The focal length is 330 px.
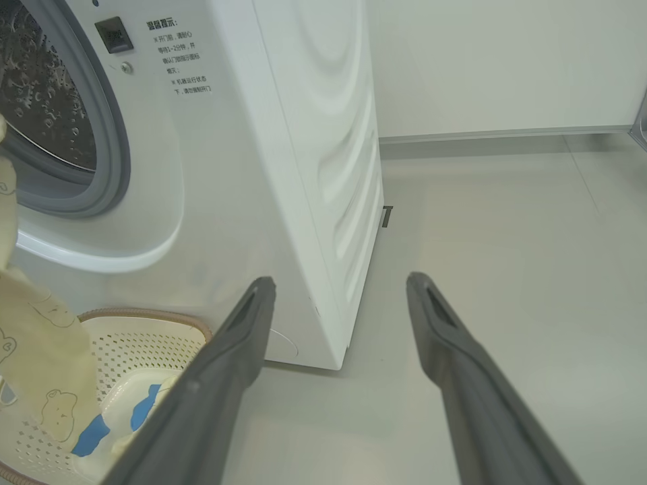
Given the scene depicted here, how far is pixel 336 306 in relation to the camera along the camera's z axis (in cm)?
45.6

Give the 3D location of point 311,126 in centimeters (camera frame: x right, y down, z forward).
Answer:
(-1.1, -12.1, 34.2)

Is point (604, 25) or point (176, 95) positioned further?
point (604, 25)

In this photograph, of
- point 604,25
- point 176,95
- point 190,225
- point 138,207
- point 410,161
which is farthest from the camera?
point 410,161

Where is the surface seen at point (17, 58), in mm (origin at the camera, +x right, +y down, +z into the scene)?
(-400, -240, 427)

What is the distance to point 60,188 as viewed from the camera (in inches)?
16.73

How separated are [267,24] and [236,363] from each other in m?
0.259

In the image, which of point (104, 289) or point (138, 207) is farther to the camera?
point (104, 289)

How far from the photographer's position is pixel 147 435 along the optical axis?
0.199 feet

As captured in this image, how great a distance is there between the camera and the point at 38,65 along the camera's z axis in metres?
0.434

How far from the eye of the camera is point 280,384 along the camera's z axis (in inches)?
20.83

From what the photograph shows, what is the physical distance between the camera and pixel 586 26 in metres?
0.603

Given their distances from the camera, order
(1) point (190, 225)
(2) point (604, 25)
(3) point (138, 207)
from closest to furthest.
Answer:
(1) point (190, 225), (3) point (138, 207), (2) point (604, 25)

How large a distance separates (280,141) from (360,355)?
0.381m

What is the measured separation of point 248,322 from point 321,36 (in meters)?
0.352

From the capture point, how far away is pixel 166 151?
302 mm

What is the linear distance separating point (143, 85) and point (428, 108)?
0.694 m

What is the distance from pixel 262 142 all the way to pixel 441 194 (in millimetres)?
634

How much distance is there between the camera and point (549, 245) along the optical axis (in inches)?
24.16

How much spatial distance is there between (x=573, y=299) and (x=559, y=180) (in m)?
0.352

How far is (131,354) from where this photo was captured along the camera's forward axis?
1.888 feet

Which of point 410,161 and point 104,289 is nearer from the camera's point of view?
point 104,289

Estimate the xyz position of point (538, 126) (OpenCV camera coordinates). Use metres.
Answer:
(0.521, -0.282, 0.759)
